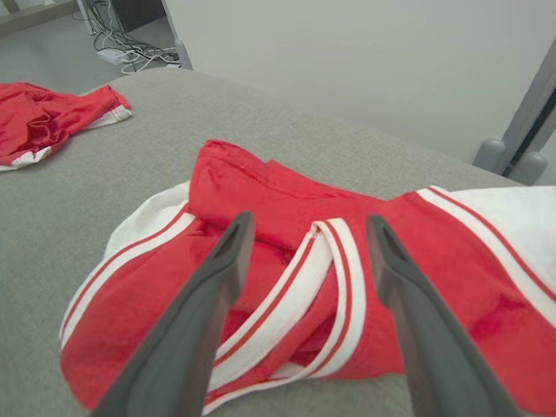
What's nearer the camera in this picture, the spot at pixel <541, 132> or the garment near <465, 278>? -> garment near <465, 278>
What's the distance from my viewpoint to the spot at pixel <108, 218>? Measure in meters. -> 0.263
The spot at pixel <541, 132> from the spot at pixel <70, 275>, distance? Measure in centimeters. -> 63.4
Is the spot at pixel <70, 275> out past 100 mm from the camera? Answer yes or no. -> Yes.
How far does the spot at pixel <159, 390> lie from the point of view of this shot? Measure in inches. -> 2.3
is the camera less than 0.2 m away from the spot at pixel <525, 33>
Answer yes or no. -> No.
